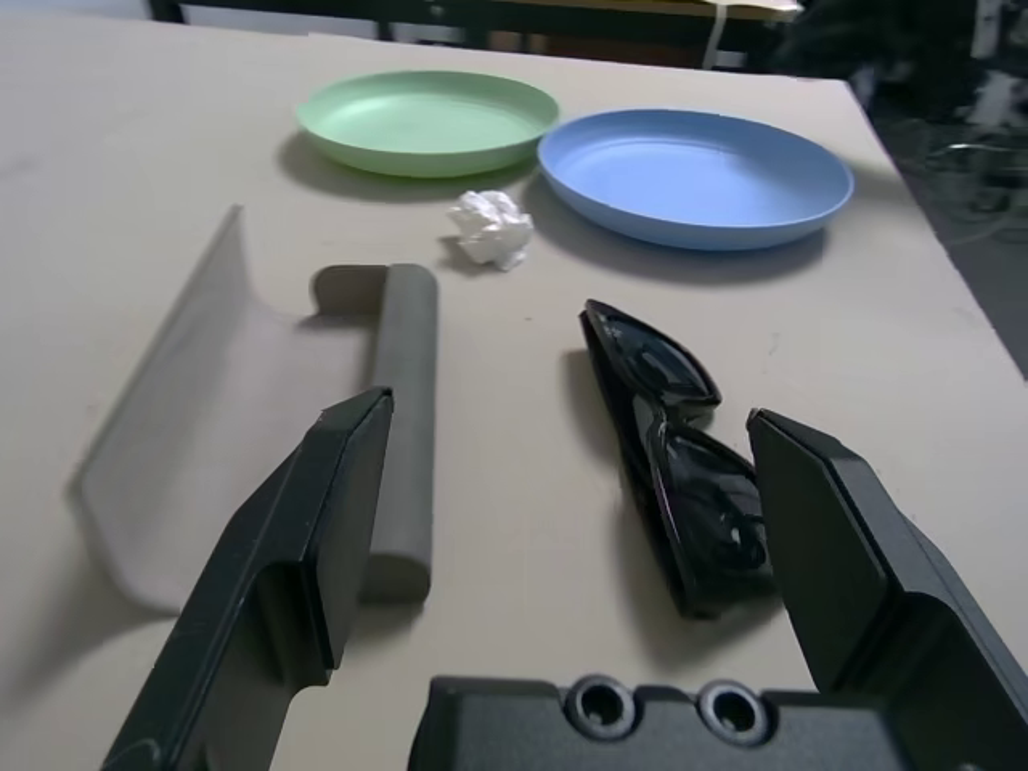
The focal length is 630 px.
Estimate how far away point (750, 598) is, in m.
0.193
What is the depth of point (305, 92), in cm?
56.7
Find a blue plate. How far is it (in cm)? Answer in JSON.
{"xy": [672, 177], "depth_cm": 43.7}
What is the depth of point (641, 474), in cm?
22.3
